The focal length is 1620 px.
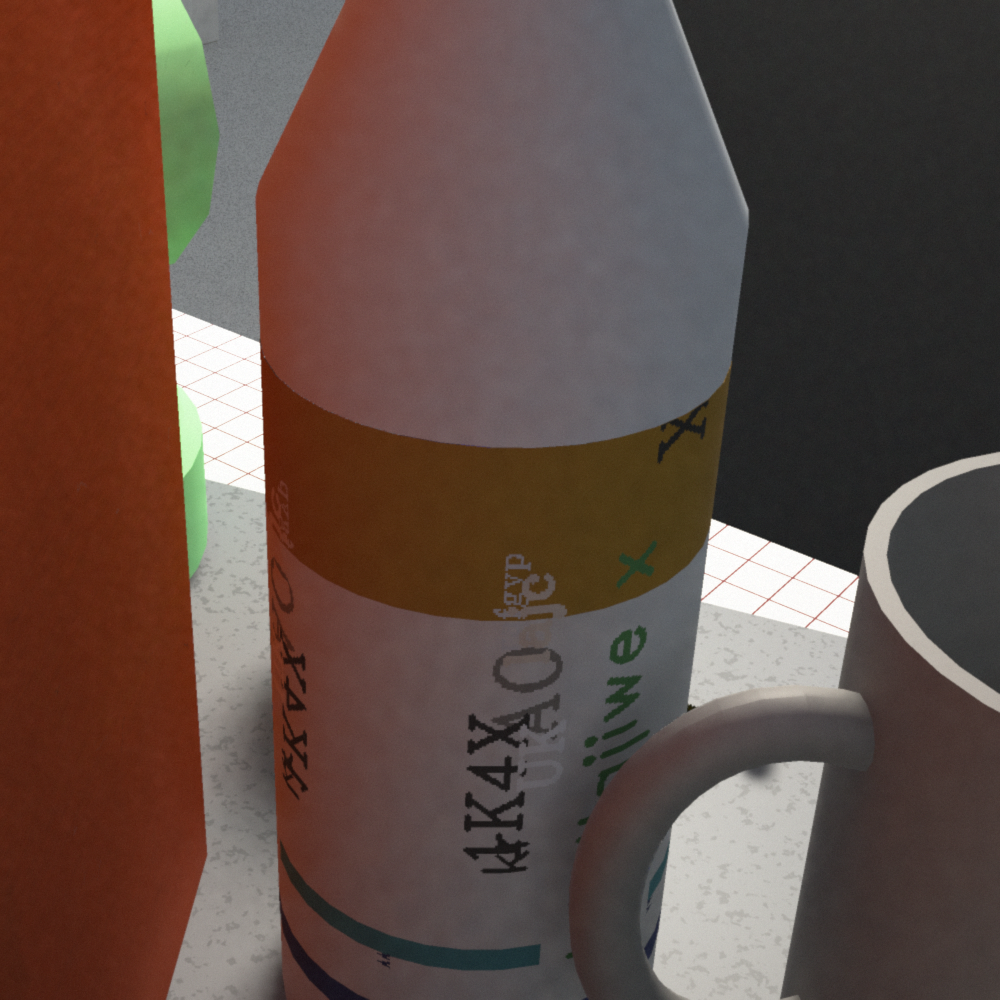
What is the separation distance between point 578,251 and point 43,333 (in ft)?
0.200

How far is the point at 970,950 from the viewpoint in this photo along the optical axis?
200 mm

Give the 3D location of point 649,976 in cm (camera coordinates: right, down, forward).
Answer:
(2.1, 6.7, 22.6)

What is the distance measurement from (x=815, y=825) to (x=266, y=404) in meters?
0.099

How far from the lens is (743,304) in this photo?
0.714 metres

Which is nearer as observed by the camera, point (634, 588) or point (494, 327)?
point (494, 327)

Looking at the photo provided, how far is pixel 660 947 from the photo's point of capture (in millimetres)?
286

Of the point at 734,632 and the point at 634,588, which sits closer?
the point at 634,588

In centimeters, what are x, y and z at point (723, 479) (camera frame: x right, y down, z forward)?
(10.5, -1.0, 75.8)

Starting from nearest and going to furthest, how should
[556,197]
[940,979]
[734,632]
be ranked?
[556,197] → [940,979] → [734,632]

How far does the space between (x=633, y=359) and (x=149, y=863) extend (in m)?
0.118

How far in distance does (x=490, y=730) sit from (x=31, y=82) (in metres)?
0.100

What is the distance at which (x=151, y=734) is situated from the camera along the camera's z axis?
248 mm

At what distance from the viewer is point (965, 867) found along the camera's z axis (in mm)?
196

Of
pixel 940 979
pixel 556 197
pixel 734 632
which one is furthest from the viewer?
pixel 734 632

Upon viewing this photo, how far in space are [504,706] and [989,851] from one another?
0.063 metres

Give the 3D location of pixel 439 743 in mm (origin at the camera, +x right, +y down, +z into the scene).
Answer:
(-8, 33, 217)

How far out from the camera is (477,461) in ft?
0.638

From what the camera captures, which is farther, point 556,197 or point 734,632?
point 734,632

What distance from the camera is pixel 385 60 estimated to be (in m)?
0.186

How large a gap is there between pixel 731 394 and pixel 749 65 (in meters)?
0.149

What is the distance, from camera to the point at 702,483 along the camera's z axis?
21.5 centimetres

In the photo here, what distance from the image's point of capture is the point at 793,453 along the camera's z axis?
2.391 ft
